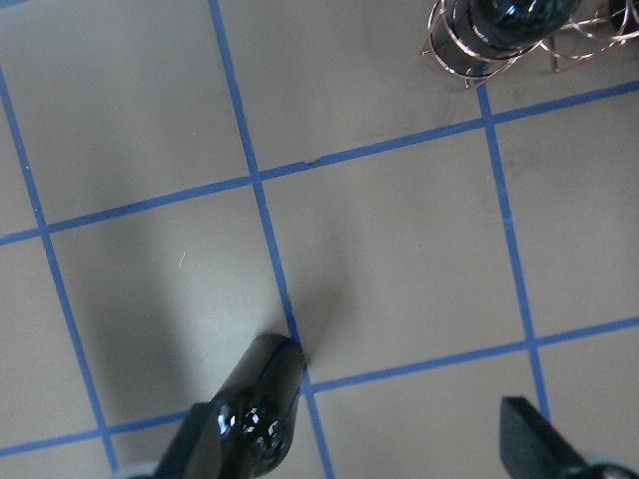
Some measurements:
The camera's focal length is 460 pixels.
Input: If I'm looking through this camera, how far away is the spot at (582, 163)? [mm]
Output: 467 millimetres
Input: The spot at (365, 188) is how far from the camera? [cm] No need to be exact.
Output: 48 centimetres
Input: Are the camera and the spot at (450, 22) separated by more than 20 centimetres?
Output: yep
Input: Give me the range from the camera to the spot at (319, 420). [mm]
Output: 512 millimetres
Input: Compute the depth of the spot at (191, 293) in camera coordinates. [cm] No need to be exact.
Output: 50 centimetres
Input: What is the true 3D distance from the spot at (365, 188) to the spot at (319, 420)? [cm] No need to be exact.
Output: 26 centimetres
